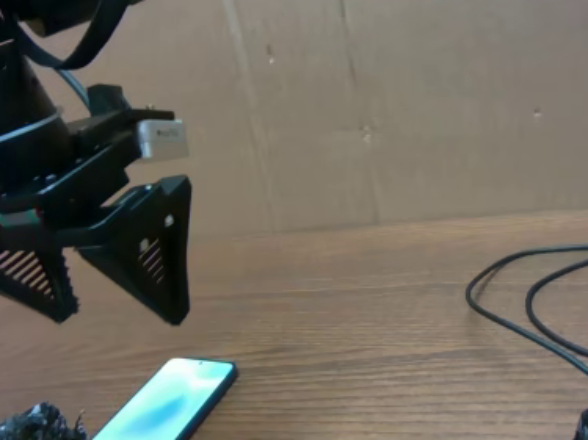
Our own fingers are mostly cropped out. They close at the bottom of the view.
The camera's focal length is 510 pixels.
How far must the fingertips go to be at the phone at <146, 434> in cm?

32.4 centimetres.

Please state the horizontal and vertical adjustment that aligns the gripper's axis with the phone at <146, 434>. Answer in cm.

13.5 centimetres to the left, then 20.9 centimetres down.

